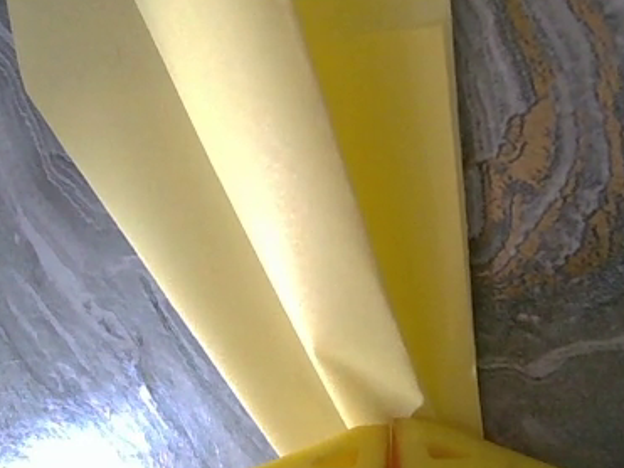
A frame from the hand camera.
In the real scene, the spot at (285, 34) and the spot at (155, 233) are separated by 5 centimeters, point to point.
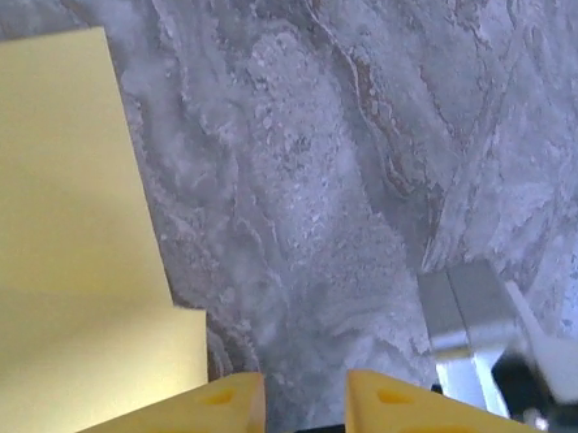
In the real scene, the spot at (349, 198) and the spot at (392, 223) are separated by 4 centimeters, point to point.
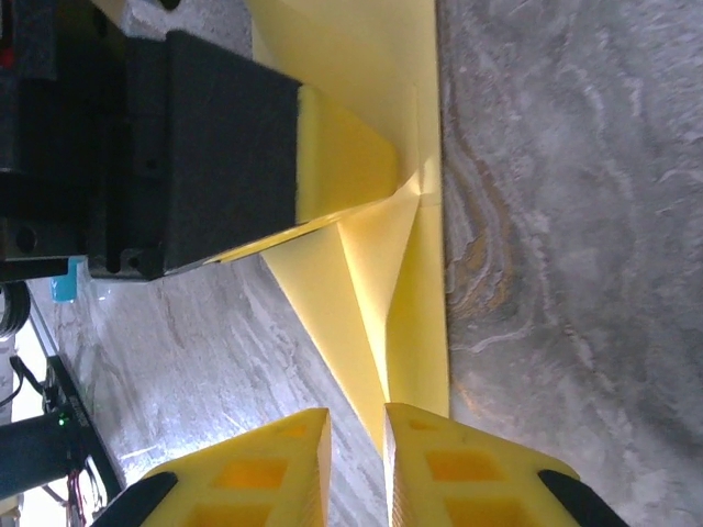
In the real scene, the spot at (146, 195) and the spot at (539, 405) are separated by 12 centimeters, point to point.
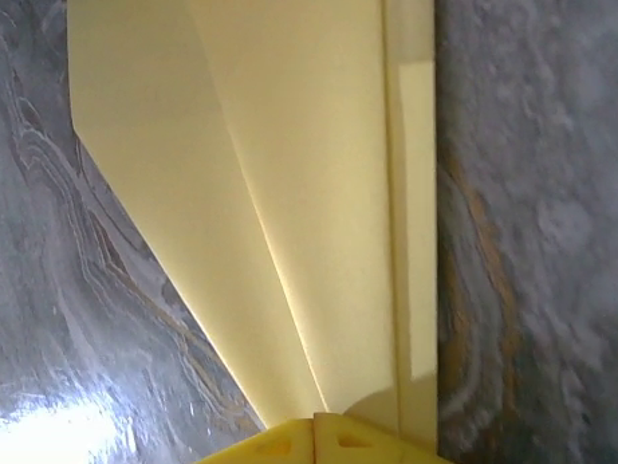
In the real scene, the spot at (160, 270) and the spot at (142, 146) are separated by 3 centimeters, point to point.
